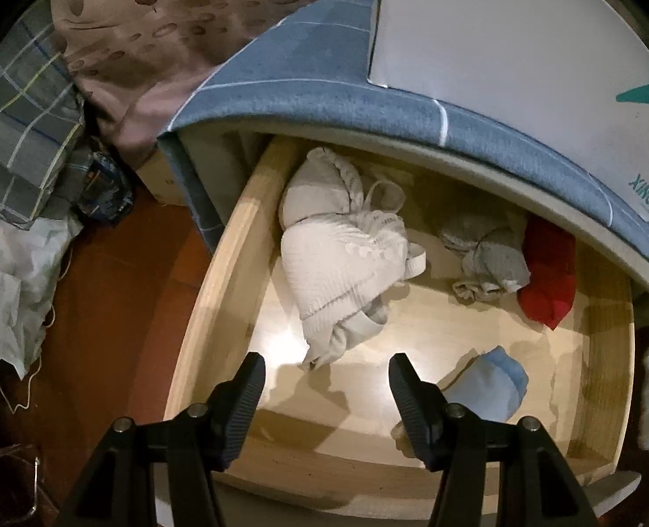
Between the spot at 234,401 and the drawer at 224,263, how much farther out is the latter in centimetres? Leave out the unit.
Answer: 7.1
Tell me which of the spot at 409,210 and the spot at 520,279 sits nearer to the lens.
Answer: spot at 520,279
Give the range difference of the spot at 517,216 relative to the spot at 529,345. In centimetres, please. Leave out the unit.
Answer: 5.2
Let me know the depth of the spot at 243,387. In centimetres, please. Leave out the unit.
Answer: 8.3
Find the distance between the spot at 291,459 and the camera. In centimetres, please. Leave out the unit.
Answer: 13.8
